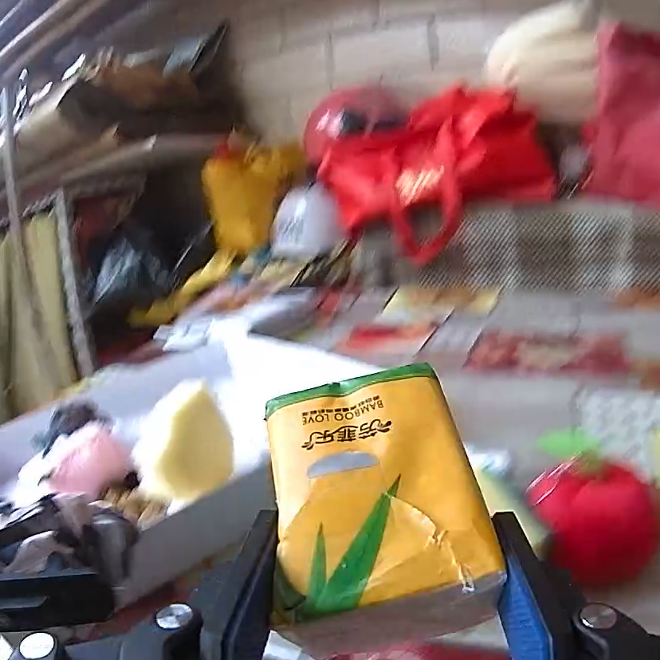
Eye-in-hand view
Operator: Which way should I slide the crop box to centre the sponge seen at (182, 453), right or left?
Robot: Left.
Operator: In this frame rotated by 180 degrees, is the yellow tissue pack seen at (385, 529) to the left or right of the sponge?
Robot: Left.
